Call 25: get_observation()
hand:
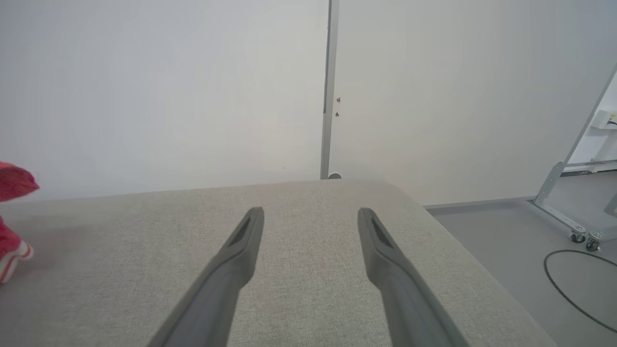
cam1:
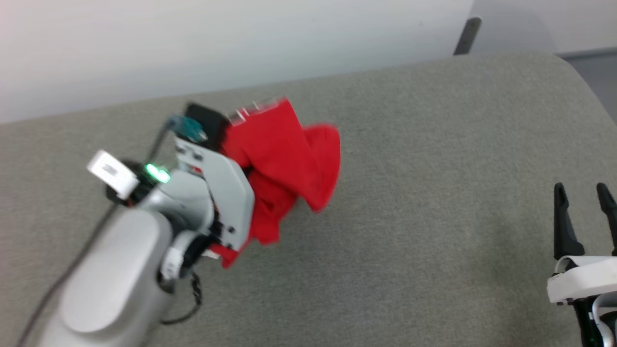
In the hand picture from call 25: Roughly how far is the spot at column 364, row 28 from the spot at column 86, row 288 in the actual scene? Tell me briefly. That's roughly 64.8 cm.
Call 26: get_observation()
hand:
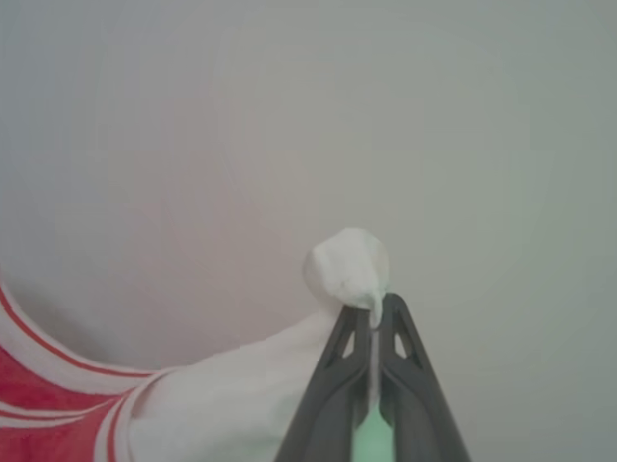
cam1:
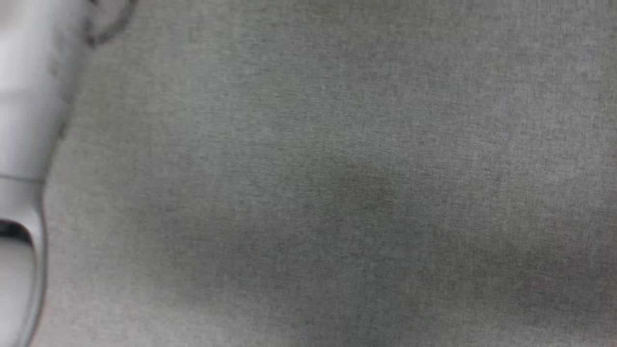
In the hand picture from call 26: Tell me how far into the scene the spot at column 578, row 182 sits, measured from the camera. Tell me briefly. 19.3 cm, roughly.
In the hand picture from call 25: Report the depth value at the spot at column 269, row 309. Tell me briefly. Estimated at 23.3 cm.
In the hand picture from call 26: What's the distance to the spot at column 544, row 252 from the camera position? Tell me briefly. 18.9 cm.
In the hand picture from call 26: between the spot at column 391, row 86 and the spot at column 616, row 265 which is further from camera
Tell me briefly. The spot at column 391, row 86 sits farther back.
